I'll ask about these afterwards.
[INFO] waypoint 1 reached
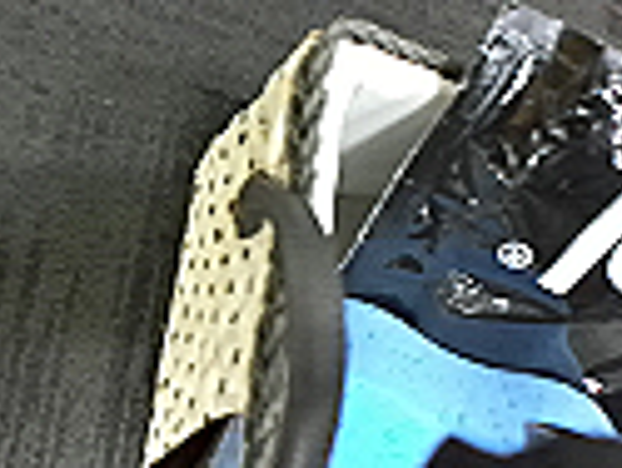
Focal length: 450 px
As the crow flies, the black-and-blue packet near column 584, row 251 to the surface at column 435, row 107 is 10.6 centimetres.
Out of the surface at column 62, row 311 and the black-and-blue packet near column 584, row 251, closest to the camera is the black-and-blue packet near column 584, row 251.
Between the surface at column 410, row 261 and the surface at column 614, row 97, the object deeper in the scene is the surface at column 410, row 261.
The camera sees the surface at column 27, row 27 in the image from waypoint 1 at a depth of 28.3 centimetres.
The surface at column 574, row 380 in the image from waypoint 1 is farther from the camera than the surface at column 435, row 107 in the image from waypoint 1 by 6.5 centimetres.
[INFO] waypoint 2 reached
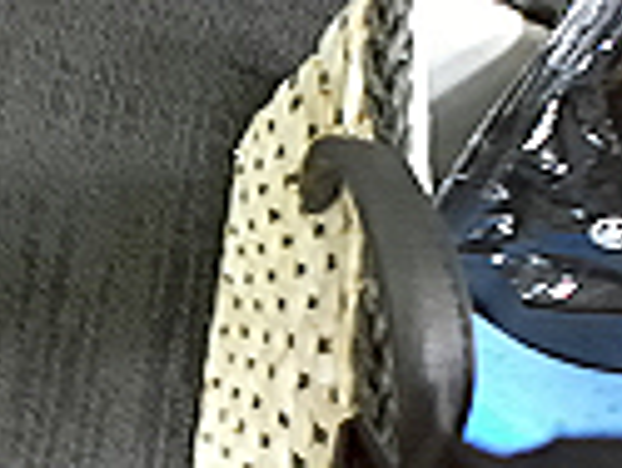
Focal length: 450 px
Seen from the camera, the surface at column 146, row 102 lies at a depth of 28.3 centimetres.
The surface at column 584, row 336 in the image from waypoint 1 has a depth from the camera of 25.6 centimetres.
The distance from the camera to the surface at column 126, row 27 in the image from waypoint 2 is 28.4 centimetres.
